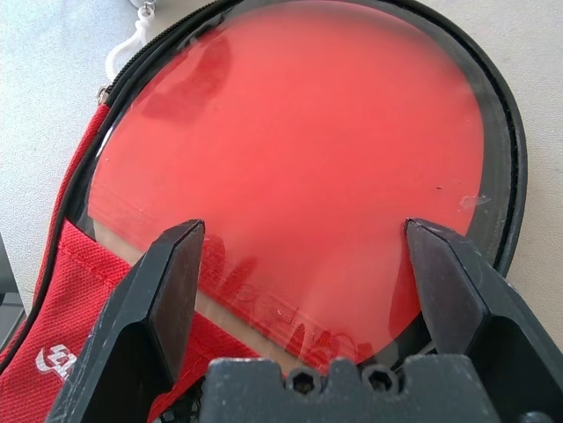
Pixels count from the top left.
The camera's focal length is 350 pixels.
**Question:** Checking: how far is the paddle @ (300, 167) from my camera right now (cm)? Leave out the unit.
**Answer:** 14.2

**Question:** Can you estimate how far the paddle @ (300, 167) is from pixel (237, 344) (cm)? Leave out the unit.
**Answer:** 7.1

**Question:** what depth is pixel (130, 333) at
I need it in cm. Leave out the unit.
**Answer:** 7.3

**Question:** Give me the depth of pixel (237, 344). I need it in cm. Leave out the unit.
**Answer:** 12.1

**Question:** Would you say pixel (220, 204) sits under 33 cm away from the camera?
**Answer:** Yes

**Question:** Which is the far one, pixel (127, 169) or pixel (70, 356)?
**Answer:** pixel (127, 169)

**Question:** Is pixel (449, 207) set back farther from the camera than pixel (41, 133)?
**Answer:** No

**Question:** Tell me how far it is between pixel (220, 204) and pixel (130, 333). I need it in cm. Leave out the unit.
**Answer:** 7.4

